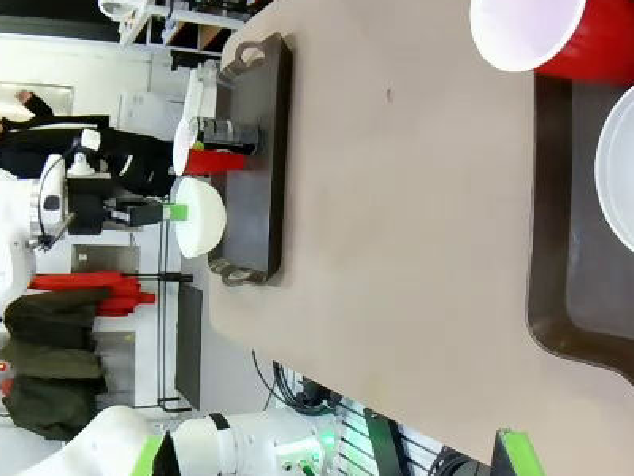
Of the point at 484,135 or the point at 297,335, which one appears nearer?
the point at 484,135

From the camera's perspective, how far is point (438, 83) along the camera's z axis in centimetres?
55.5

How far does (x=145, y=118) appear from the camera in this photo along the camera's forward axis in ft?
13.385

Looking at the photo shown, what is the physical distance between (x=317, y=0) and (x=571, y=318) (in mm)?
584

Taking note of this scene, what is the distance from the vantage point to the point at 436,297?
1.796ft

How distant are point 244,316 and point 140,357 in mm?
3460

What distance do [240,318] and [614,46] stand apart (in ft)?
2.598

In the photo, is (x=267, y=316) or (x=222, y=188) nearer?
(x=267, y=316)

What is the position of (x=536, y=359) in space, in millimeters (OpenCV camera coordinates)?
(177, 96, 434)

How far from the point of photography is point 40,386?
145.29 inches

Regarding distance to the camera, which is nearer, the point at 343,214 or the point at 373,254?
the point at 373,254

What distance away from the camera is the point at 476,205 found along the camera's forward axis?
50.7cm

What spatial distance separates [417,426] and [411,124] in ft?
1.024

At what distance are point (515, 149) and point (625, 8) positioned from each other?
0.576 ft

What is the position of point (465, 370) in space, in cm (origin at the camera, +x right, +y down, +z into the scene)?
(13.6, 12.0, 50.6)

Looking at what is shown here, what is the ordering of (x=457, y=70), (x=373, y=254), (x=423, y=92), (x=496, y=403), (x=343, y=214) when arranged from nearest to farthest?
(x=496, y=403)
(x=457, y=70)
(x=423, y=92)
(x=373, y=254)
(x=343, y=214)

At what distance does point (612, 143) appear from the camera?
33.3 cm

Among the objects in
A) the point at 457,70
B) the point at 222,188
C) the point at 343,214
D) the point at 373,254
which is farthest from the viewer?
the point at 222,188

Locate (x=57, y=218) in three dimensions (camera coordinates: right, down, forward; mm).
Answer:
(-352, -31, 731)

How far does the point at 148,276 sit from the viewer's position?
13.503 ft

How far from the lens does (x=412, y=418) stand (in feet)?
1.870

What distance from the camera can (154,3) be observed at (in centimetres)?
277.0

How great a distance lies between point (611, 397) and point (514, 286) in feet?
0.419
